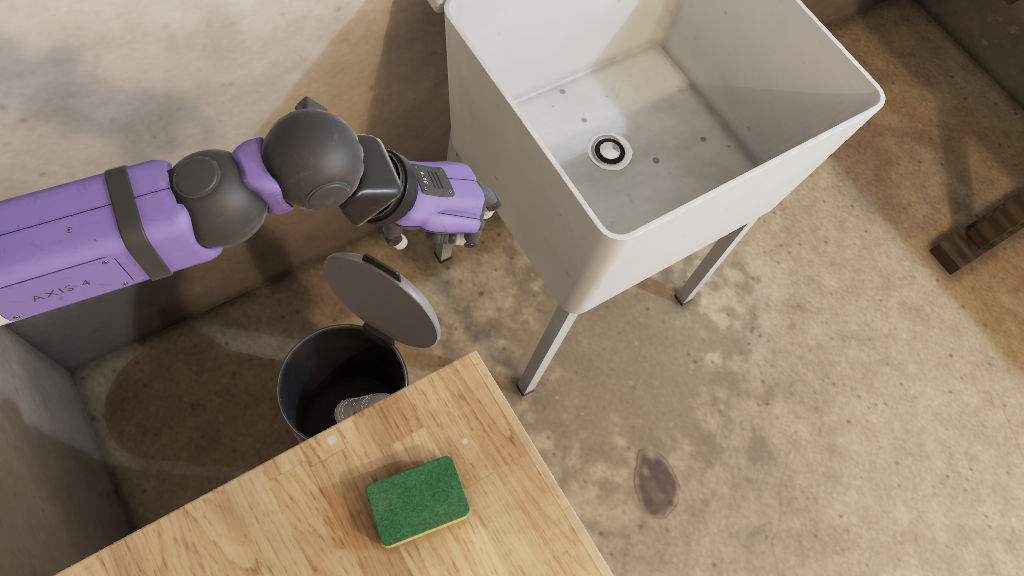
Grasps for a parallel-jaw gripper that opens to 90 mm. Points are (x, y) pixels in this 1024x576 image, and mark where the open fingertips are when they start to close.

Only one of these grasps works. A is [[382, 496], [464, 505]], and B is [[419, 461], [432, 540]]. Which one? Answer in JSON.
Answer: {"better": "B", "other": "too_narrow"}

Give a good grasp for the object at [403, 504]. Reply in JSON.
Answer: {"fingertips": [[404, 464], [431, 543]]}

